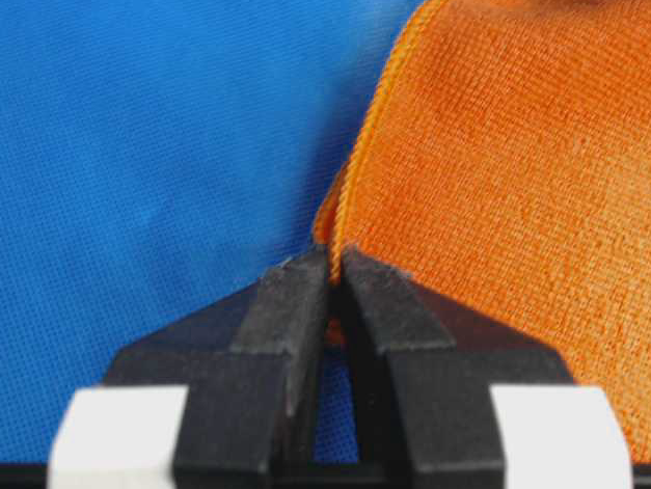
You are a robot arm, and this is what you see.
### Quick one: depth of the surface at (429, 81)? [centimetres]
approximately 18.1 cm

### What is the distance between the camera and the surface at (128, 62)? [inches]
approximately 7.1 in

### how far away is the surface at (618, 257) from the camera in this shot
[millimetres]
approximately 171 mm

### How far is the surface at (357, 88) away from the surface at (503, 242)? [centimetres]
approximately 5.7 cm

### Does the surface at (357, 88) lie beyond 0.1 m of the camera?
yes

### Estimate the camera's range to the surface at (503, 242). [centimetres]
approximately 17.2 cm

